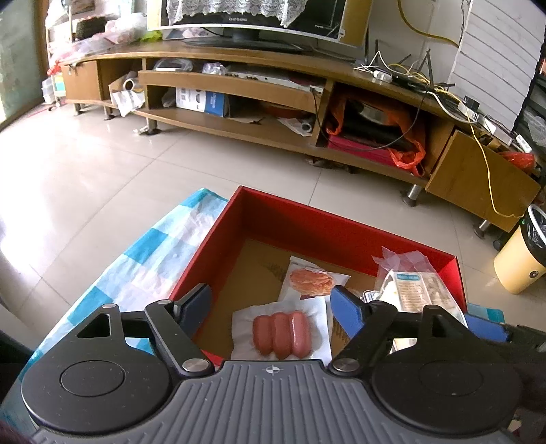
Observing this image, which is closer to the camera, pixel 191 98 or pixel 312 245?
pixel 312 245

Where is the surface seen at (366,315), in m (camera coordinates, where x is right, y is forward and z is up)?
(0.040, 0.101, -0.036)

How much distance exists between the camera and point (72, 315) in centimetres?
21.0

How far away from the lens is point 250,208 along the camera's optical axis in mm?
292

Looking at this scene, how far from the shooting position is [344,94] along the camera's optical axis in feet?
2.254

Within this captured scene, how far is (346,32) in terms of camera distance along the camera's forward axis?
2.092 feet

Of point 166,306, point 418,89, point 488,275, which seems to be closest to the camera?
point 166,306

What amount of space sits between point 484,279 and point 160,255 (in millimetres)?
982

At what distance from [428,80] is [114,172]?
46.25 inches

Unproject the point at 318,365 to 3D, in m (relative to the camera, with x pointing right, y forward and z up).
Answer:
(0.012, 0.061, -0.036)

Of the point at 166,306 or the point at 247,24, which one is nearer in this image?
the point at 166,306

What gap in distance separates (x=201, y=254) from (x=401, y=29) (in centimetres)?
109.1

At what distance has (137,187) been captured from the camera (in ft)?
2.459

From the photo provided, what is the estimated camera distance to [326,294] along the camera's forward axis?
0.808ft

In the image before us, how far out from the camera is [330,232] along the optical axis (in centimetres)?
28.4

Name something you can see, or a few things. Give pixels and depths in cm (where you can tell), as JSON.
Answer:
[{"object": "pale floor tiles", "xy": [102, 164], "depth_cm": 81.7}, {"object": "vacuum-sealed clear plastic sausage pack", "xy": [281, 333]}, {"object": "long wooden TV cabinet", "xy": [239, 85], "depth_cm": 68.2}]

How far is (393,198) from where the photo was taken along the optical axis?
869 millimetres

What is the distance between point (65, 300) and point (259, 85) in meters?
0.787
